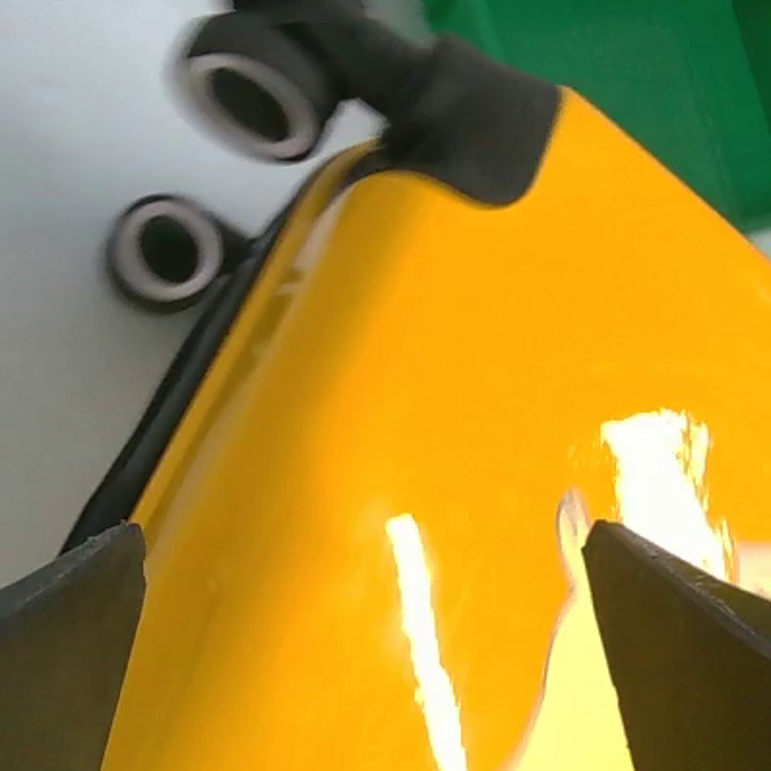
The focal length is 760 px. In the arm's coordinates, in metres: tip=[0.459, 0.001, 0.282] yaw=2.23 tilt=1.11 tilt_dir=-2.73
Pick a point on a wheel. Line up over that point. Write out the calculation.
Wheel: at (167, 250)
Going straight down, the gripper lands at: (318, 546)
Offset right in the image ≈ -0.005 m
Offset up in the image ≈ 0.155 m
Image right, in the arm's axes = (cos(yaw), sin(yaw)) = (cos(2.23), sin(2.23)) = (-0.612, 0.790)
Image up, in the arm's axes = (-sin(yaw), cos(yaw)) = (-0.790, -0.612)
Move = offset right × image right + offset up × image up = -0.005 × (-0.612, 0.790) + 0.155 × (-0.790, -0.612) = (-0.119, -0.099) m
Target = tip + move = (0.459, 0.001) + (-0.119, -0.099) = (0.340, -0.098) m
Distance to move = √((-0.119)² + (-0.099)²) = 0.155 m
Lined up before the move (within 0.02 m)? 0.155 ≥ 0.02, so no
